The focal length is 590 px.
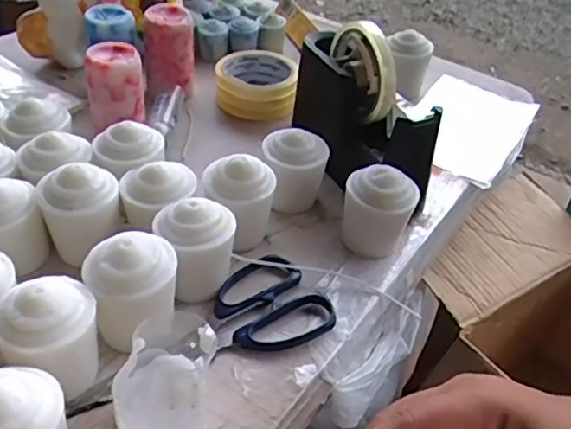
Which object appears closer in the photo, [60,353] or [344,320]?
[60,353]

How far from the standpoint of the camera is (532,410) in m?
0.250

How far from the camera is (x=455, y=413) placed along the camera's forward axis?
0.785ft

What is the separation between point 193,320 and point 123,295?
0.085 metres

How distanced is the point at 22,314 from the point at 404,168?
0.982 feet

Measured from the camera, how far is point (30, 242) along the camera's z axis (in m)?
0.433

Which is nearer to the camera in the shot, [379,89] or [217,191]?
[217,191]

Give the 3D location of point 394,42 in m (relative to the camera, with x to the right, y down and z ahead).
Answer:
(0.122, -0.193, 0.659)

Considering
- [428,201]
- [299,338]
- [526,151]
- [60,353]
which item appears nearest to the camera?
[60,353]

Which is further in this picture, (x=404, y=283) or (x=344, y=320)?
(x=404, y=283)

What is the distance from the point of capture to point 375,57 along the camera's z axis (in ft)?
1.625

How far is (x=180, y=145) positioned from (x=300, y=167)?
6.13 inches

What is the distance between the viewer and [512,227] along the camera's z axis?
2.274 feet

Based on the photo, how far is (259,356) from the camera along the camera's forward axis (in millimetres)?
401

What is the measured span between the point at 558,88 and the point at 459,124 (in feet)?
6.522

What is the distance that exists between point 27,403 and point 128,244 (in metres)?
0.111

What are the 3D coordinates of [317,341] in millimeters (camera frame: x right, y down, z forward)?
(22, 90, 416)

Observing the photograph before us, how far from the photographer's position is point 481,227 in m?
0.683

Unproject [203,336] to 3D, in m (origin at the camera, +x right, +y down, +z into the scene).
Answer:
(-0.047, 0.070, 0.337)

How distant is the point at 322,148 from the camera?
20.00 inches

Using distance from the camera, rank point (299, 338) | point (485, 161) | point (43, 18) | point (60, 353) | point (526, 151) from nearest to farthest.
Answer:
1. point (60, 353)
2. point (299, 338)
3. point (43, 18)
4. point (485, 161)
5. point (526, 151)

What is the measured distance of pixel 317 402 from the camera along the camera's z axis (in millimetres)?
399

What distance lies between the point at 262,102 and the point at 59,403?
42.4cm
